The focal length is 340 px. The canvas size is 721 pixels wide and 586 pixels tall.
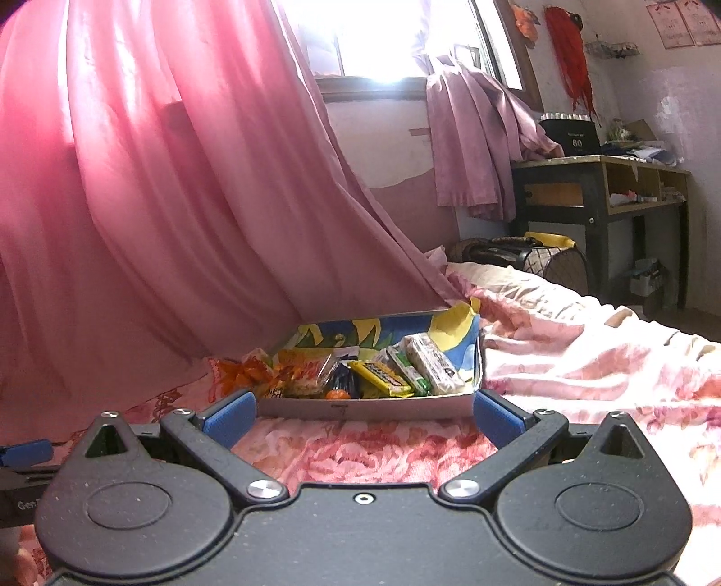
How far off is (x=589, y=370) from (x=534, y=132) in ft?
2.221

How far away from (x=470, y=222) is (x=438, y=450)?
30.34 inches

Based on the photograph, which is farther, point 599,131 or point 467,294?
point 599,131

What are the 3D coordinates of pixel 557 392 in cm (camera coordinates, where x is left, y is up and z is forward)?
(-24.3, -10.1, 36.5)

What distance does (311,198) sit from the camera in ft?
2.181

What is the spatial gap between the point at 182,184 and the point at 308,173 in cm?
27.2

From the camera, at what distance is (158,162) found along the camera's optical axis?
550 mm

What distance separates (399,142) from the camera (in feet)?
2.676

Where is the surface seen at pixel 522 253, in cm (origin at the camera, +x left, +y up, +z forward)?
(-34.0, 12.6, 66.3)

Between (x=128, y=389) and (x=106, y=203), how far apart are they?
1.173ft

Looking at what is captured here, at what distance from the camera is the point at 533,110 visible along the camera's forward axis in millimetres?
957

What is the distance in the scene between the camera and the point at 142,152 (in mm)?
520

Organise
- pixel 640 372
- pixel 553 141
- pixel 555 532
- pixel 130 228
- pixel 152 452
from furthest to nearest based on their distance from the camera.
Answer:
pixel 553 141
pixel 130 228
pixel 640 372
pixel 152 452
pixel 555 532

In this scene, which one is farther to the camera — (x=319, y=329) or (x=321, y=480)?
(x=319, y=329)

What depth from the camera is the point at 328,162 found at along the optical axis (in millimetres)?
592

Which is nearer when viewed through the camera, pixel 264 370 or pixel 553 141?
pixel 264 370

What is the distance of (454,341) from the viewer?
1.738ft

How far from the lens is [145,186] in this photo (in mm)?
531

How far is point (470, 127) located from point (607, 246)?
48.3 cm

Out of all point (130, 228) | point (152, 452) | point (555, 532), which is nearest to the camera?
point (555, 532)

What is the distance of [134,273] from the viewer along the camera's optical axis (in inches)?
21.98

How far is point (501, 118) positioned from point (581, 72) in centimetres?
74.4

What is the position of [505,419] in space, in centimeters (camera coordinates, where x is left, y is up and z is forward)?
(-4.7, -3.5, 10.0)
